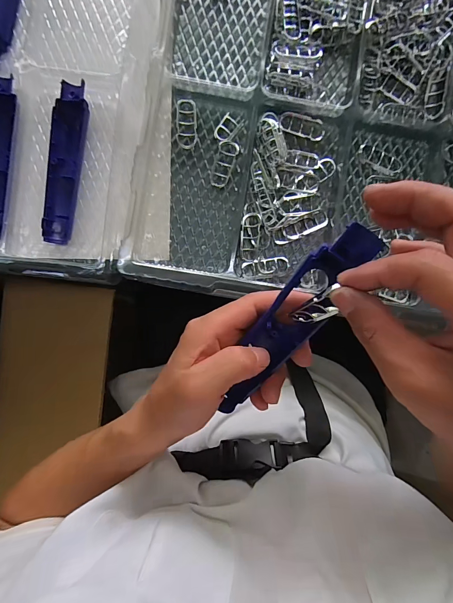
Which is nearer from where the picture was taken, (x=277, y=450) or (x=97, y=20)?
(x=277, y=450)

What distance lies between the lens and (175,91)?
14.18 inches

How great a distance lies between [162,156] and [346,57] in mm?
244

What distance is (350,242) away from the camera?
0.196 meters

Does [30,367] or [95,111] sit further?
[30,367]

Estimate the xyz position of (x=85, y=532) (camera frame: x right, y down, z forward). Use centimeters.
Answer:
(-10.7, 17.5, 24.2)

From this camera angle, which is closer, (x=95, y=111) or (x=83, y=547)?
(x=83, y=547)

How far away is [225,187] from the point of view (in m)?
0.361

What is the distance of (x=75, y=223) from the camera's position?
352 millimetres

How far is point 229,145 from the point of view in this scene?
0.359 metres

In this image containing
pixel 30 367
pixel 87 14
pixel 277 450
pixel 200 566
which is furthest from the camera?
pixel 30 367

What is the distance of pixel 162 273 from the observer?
32.9cm

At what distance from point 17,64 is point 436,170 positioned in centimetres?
48.2

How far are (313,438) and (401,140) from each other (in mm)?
350

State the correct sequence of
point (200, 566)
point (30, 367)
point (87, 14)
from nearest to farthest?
point (200, 566), point (87, 14), point (30, 367)

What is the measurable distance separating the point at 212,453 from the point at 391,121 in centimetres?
41.7

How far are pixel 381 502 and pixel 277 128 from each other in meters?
0.375

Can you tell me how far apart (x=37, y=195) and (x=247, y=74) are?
27.4 centimetres

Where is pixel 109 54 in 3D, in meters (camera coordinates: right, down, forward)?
(-0.128, -0.271, 0.351)

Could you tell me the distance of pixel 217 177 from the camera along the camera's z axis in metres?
0.358

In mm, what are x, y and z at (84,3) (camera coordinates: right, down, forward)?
(-156, -329, 353)

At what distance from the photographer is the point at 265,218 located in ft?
1.176

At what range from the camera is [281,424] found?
330 millimetres
